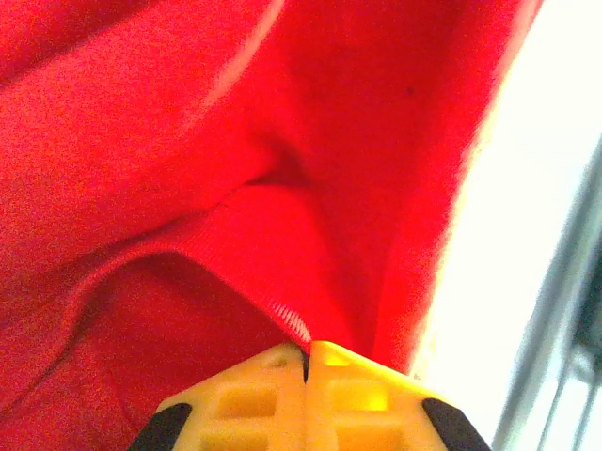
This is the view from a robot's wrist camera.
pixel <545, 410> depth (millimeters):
217
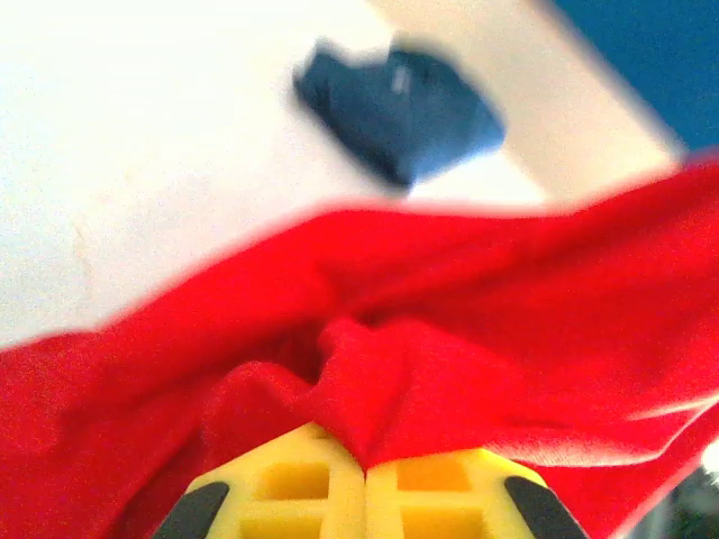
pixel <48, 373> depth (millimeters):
210
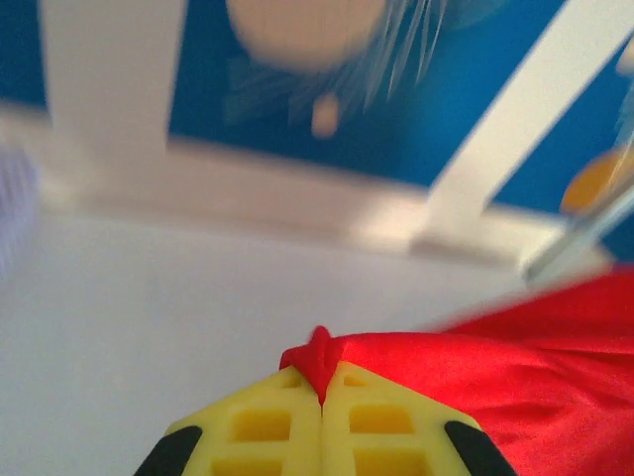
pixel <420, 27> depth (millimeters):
448
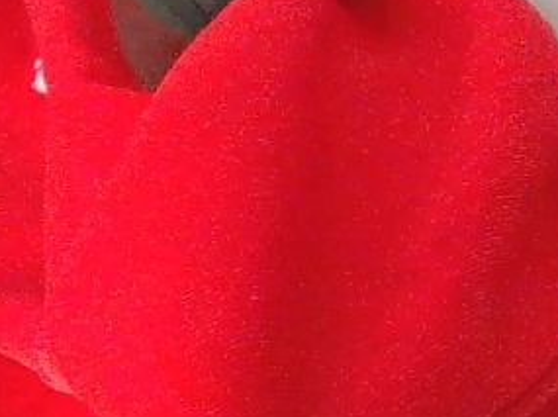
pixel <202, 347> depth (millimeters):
82
